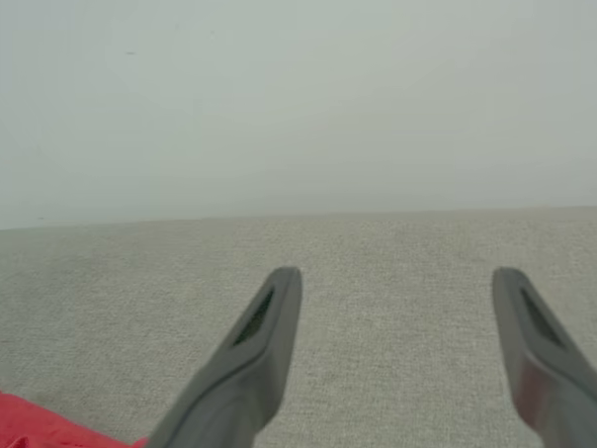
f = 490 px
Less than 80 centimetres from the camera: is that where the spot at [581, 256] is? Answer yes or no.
yes
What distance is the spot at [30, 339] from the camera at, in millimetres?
411 millimetres
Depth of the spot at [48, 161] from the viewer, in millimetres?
801 millimetres
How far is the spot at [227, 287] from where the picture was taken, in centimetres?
41.7 centimetres
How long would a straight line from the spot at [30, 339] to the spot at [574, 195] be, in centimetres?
60.0 centimetres
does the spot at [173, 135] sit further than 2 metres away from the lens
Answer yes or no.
no
